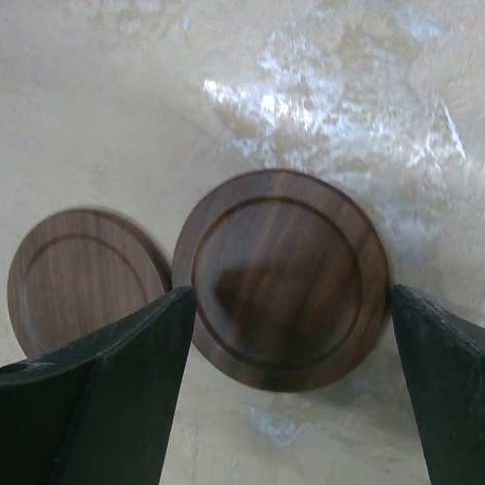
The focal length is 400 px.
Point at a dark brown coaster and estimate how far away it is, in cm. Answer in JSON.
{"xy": [282, 258], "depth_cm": 14.9}
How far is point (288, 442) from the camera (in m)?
0.172
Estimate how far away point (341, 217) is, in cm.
14.5
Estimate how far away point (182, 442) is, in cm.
18.5
